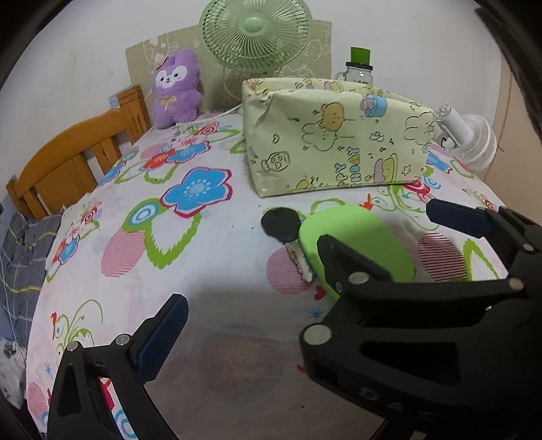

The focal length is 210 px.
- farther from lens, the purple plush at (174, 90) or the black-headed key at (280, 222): the purple plush
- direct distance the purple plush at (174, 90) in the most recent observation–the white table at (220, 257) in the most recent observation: 47.3 cm
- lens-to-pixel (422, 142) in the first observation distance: 16.3 cm
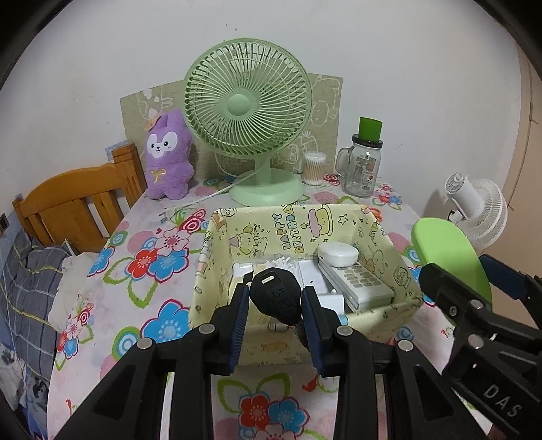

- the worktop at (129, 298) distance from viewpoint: 25.1 cm
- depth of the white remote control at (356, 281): 20.9 cm
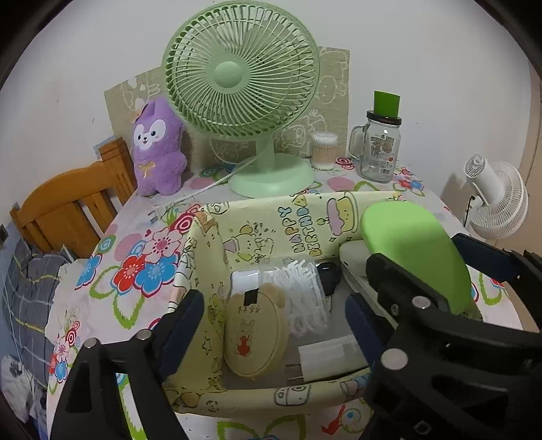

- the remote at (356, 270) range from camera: 17.8 cm
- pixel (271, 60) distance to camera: 17.6 cm
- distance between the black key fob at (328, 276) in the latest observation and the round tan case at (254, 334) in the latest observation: 10.2 cm
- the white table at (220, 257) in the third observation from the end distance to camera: 15.2 cm
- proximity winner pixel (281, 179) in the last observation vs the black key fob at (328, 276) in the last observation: the black key fob at (328, 276) in the last observation
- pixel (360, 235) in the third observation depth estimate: 20.6 cm
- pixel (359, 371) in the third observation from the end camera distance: 4.0 cm
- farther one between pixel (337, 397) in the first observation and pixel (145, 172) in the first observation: pixel (145, 172) in the first observation
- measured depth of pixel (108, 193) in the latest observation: 48.4 cm
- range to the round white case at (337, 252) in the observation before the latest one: 24.0 cm
